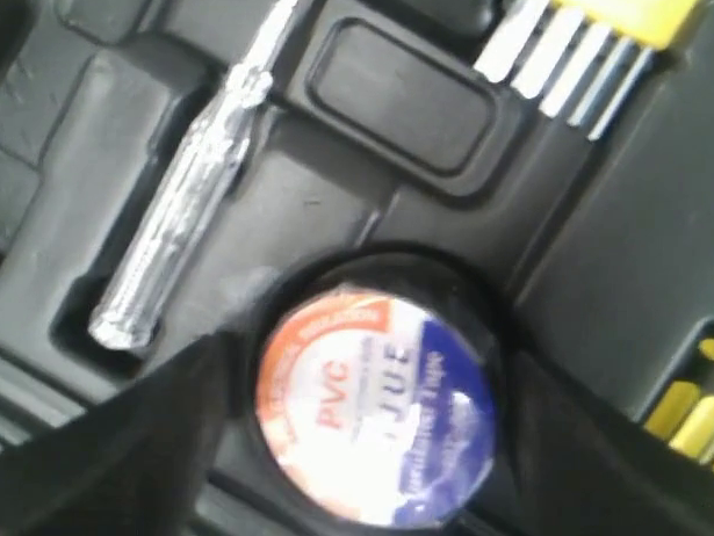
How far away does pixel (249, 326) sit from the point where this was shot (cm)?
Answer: 12.9
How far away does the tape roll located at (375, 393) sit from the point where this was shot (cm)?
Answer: 10.9
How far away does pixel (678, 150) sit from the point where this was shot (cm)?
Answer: 11.5
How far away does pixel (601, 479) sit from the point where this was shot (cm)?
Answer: 8.1
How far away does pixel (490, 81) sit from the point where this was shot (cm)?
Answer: 13.1
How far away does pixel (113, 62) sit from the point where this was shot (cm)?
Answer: 12.3
